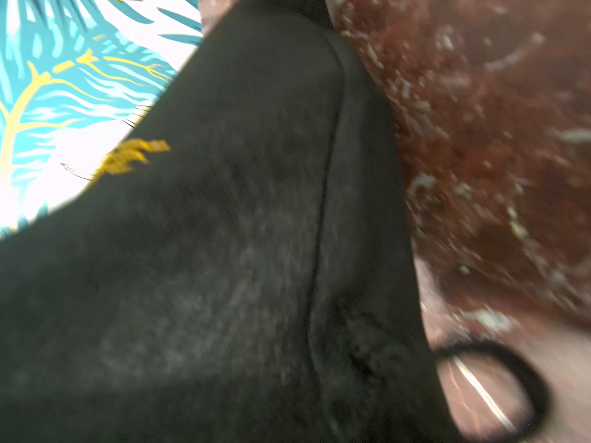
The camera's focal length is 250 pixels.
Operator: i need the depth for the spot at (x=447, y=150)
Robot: About 11.4 centimetres from the camera.
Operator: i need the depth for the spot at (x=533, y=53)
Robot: About 8.3 centimetres from the camera.
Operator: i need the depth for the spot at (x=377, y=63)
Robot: About 13.8 centimetres from the camera.
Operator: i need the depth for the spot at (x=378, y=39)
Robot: About 13.4 centimetres from the camera.
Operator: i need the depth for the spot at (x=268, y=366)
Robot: About 7.0 centimetres from the camera.
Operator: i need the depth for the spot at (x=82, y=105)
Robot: About 51.1 centimetres from the camera.
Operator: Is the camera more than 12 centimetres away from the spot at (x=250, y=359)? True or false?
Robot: False.
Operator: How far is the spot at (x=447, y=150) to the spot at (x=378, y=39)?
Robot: It comes to 6.8 centimetres.
